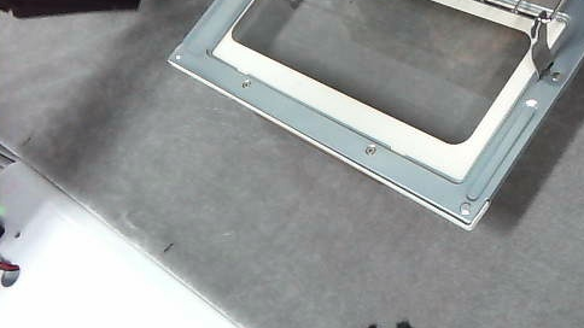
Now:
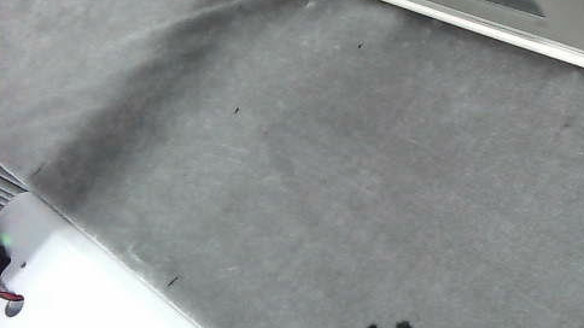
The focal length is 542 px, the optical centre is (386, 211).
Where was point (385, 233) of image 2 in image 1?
[381, 194]
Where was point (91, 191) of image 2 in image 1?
[82, 159]
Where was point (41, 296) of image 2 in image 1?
[35, 265]
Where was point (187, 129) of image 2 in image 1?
[177, 94]
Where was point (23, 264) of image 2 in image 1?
[17, 234]
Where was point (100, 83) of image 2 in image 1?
[87, 49]
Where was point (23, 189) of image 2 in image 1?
[13, 160]
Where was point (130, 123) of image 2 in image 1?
[119, 89]
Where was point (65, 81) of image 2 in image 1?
[52, 47]
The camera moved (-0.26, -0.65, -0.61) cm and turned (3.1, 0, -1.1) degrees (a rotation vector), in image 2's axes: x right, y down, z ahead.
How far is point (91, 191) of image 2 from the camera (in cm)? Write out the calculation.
Same point in image 1: (82, 159)
Lens distortion: small
Corrected for the turn = (82, 159) rotated by (-3.1, 0, 1.1) degrees = (84, 183)
Shift in y = 183 - 191 = -8 px, too small to triangulate
Estimated depth ≈ 49.3 cm
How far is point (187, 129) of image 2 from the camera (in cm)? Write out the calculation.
Same point in image 1: (177, 94)
Lens distortion: small
Corrected for the turn = (177, 94) rotated by (-3.1, 0, 1.1) degrees = (181, 120)
Shift in y = 120 - 129 = -9 px, too small to triangulate
Estimated depth ≈ 48.8 cm
